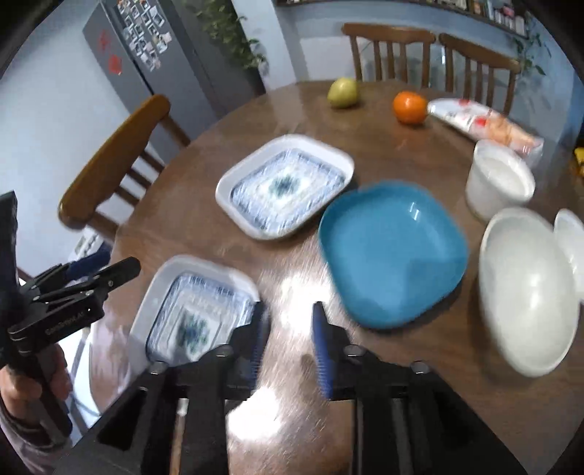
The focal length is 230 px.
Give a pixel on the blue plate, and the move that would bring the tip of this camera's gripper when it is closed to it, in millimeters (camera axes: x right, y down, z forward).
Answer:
(392, 252), offset (96, -34, 68)

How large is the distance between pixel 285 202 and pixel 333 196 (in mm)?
57

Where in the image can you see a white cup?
(500, 181)

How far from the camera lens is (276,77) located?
106.8cm

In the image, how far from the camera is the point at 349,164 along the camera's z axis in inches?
10.01

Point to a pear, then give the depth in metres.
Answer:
(342,92), 0.334 metres

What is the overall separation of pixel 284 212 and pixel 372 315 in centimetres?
14.7

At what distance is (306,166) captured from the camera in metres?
0.287

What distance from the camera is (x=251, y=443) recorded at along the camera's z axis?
0.139m

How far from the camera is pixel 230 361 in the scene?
0.252 ft

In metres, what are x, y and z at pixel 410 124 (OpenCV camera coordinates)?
(0.205, -0.213, 0.298)

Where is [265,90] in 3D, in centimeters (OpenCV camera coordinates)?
(-15.5, -102.9, 117.8)

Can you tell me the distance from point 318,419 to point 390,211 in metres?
0.209

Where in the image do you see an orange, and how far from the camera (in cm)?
(410, 107), 27.4 cm

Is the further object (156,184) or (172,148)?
(172,148)

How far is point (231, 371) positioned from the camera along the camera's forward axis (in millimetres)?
74

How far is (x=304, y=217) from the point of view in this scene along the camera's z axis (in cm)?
23.5

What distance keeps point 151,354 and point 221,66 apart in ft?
4.263

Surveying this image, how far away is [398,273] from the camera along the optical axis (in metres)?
0.186

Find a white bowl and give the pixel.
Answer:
(526, 289)

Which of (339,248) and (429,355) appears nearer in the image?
(429,355)

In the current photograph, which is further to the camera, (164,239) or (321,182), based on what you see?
(164,239)
